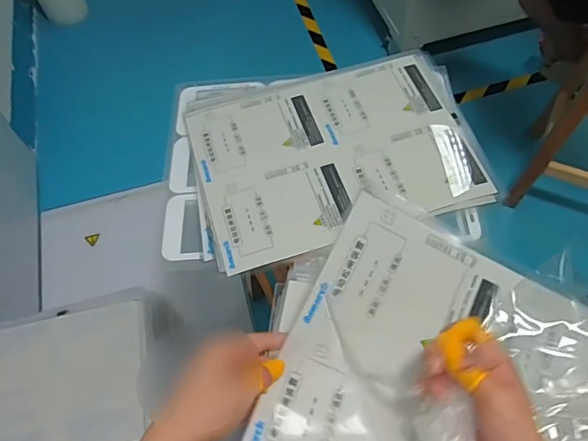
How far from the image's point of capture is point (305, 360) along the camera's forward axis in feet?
1.49

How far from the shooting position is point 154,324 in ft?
3.19

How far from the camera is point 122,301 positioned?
97.9cm

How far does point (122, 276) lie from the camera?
1594mm

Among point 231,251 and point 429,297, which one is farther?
point 231,251

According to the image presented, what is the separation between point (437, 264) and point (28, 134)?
5.191 ft

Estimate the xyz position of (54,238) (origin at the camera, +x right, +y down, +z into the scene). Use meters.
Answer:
(-0.697, 0.051, 1.490)

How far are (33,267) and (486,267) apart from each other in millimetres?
1280

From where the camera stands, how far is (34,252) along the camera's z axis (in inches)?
55.88

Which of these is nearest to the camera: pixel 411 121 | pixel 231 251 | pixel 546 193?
pixel 231 251

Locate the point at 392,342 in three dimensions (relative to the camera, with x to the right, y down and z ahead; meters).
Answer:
(0.094, 0.117, 0.473)

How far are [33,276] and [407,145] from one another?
1.13 meters

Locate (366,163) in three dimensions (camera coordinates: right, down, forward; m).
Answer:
(0.101, -0.079, 0.688)

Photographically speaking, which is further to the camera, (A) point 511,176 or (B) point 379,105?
(A) point 511,176

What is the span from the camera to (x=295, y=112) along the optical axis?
0.75m

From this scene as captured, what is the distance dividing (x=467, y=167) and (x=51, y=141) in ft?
5.01

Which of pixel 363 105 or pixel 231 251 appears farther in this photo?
pixel 363 105

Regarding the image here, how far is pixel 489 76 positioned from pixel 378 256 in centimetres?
152.5

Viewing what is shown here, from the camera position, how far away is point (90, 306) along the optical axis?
98.2cm

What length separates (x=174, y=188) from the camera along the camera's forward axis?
0.70 meters

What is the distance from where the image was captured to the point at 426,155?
0.69 metres

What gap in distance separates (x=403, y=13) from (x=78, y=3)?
1.27m

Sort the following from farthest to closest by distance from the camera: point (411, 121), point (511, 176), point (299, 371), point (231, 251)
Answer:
point (511, 176), point (411, 121), point (231, 251), point (299, 371)
